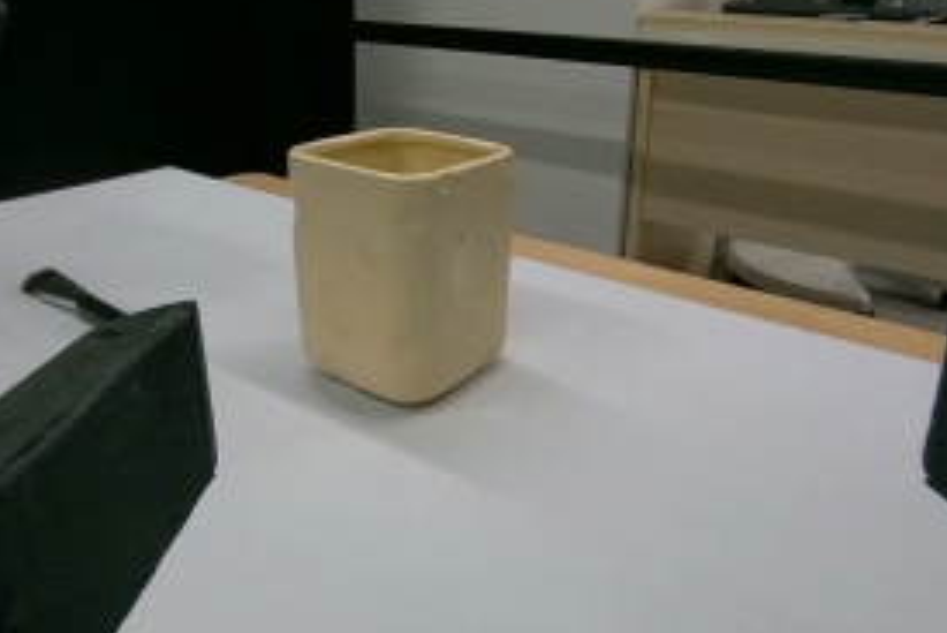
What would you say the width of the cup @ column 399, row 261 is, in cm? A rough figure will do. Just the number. 10
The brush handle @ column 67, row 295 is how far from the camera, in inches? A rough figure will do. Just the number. 17
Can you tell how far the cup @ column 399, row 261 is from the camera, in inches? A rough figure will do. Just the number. 12
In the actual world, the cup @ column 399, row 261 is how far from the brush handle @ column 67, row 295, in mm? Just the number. 238
